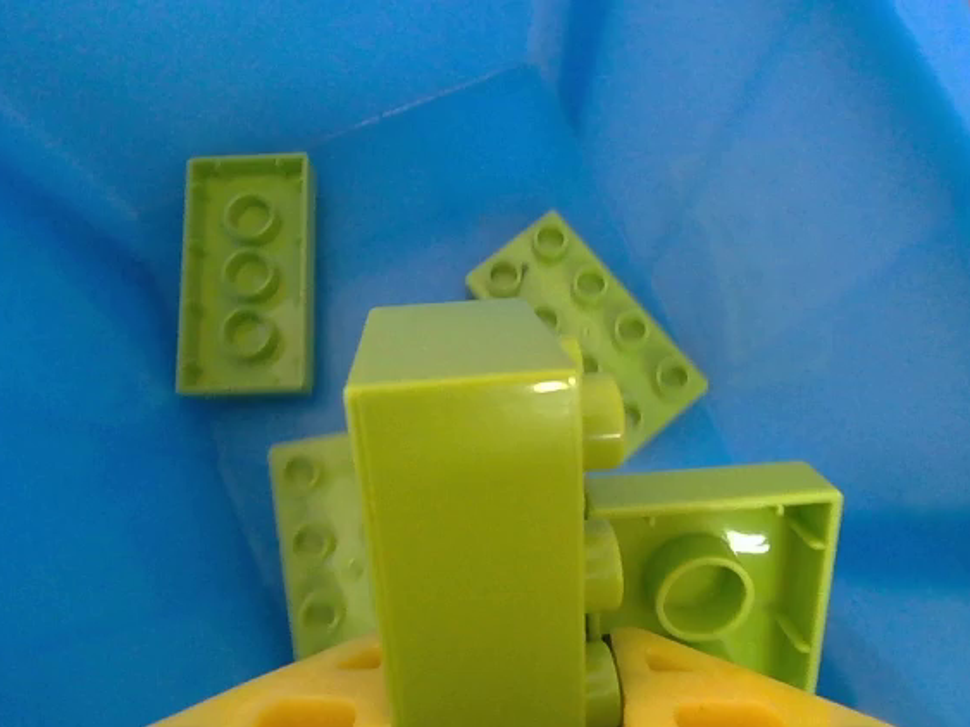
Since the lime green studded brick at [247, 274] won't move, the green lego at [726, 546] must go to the left in the image to meet it.
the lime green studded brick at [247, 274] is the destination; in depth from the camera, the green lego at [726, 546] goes farther
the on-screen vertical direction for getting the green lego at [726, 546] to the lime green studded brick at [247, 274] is up
